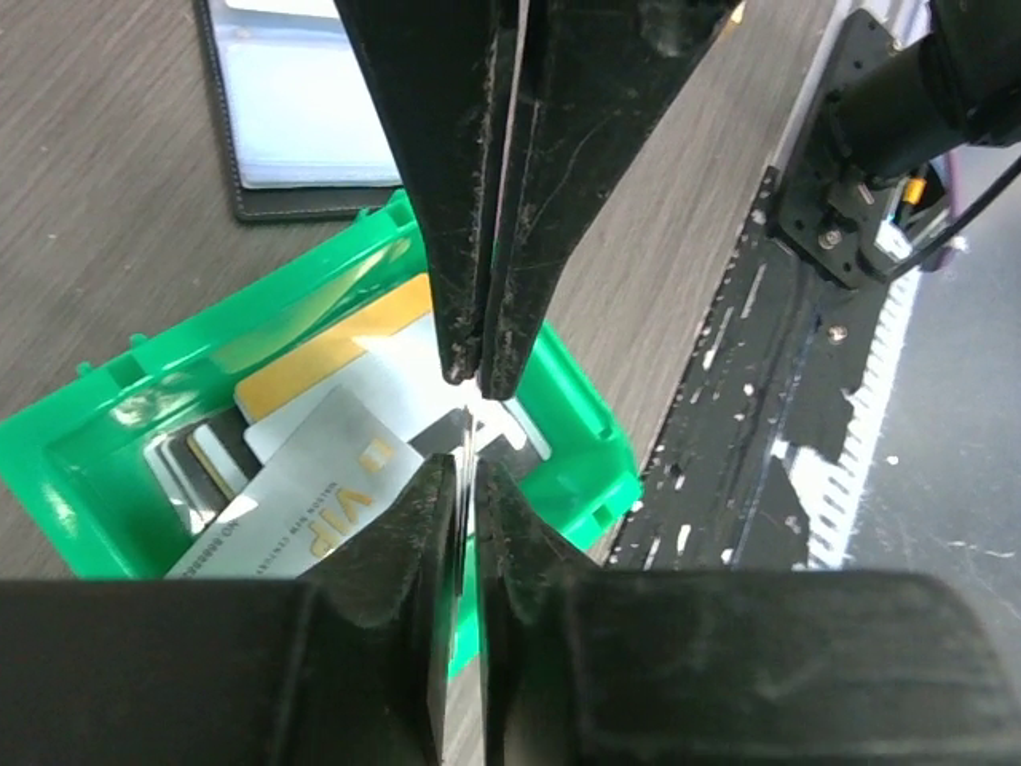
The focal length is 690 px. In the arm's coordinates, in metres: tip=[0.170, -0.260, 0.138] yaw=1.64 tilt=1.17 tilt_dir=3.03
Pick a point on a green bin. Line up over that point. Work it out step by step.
Green bin: pixel (63, 450)
Going straight down, the gripper lands at: (341, 512)
Error right in the picture ~ -0.085 m
Error up in the picture ~ 0.008 m
Picture right, in the arm's axes = (cos(yaw), sin(yaw)) = (cos(1.64), sin(1.64)) = (-0.069, 0.998)
Picture up, in the arm's axes = (-sin(yaw), cos(yaw)) = (-0.998, -0.069)
Move = error right * picture right + error up * picture up = -0.085 * (-0.069, 0.998) + 0.008 * (-0.998, -0.069) = (-0.002, -0.085) m
Goal = tip + move = (0.170, -0.260) + (-0.002, -0.085) = (0.168, -0.345) m
Length of the move = sqrt((-0.002)**2 + (-0.085)**2) = 0.085 m
Already lined up (within 0.02 m)? 0.085 >= 0.02, so no
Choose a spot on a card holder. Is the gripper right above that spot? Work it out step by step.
Card holder: pixel (321, 200)
Going straight down, the gripper lands at: (341, 512)
Error right in the picture ~ -0.017 m
Error up in the picture ~ 0.121 m
Picture right, in the arm's axes = (cos(yaw), sin(yaw)) = (cos(1.64), sin(1.64)) = (-0.069, 0.998)
Picture up, in the arm's axes = (-sin(yaw), cos(yaw)) = (-0.998, -0.069)
Move = error right * picture right + error up * picture up = -0.017 * (-0.069, 0.998) + 0.121 * (-0.998, -0.069) = (-0.120, -0.025) m
Goal = tip + move = (0.170, -0.260) + (-0.120, -0.025) = (0.050, -0.285) m
Length of the move = sqrt((-0.120)**2 + (-0.025)**2) = 0.123 m
Lined up (within 0.02 m)? 0.123 >= 0.02, so no
